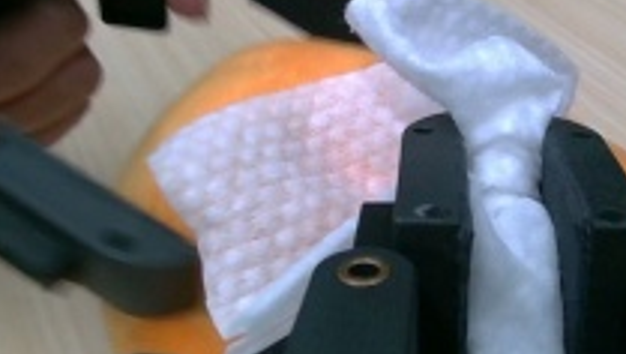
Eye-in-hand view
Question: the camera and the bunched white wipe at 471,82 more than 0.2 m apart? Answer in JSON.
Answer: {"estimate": false}

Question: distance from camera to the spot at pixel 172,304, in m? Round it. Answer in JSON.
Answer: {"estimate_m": 0.09}

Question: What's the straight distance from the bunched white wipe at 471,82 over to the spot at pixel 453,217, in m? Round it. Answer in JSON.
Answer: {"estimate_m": 0.03}

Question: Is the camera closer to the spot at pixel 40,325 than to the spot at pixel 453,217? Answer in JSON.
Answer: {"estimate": false}

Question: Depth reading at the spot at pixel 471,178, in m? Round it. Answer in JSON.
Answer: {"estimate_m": 0.09}

